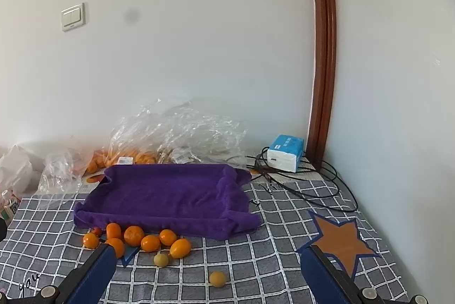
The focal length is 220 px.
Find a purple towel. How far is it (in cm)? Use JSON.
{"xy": [193, 200], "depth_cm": 49.5}
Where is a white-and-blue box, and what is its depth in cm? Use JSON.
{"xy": [285, 152], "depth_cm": 57.2}
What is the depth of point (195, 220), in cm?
39.9
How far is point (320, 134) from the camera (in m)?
0.673
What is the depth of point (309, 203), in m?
0.481
